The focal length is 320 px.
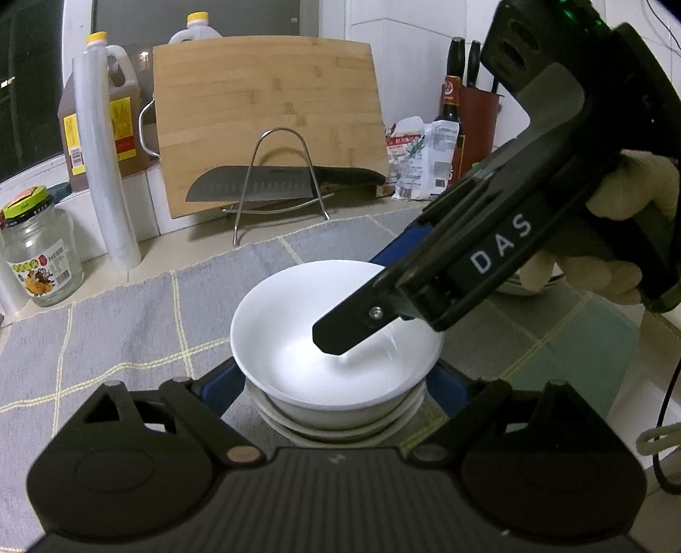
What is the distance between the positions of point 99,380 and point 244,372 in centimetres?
19.8

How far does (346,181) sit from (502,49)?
354 millimetres

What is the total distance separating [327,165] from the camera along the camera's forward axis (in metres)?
0.446

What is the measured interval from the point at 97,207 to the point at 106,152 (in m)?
0.070

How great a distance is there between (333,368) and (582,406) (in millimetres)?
140

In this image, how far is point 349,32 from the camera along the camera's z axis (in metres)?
0.503

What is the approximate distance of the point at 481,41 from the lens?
1.645 ft

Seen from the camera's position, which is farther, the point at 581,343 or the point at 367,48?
the point at 367,48

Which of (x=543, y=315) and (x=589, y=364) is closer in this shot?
(x=589, y=364)

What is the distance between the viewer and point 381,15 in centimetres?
43.4

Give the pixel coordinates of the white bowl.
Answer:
[298, 367]

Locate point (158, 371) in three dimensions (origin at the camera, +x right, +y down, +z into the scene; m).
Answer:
(-0.152, 0.074, 0.231)

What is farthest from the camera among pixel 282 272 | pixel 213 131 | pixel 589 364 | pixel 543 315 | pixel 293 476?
pixel 213 131

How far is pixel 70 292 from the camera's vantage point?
30.9 centimetres

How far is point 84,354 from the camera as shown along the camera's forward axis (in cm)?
23.5

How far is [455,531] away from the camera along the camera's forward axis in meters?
0.035

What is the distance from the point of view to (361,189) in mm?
579

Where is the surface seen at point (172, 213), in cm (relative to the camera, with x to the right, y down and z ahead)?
(-20.9, -9.1, 35.6)
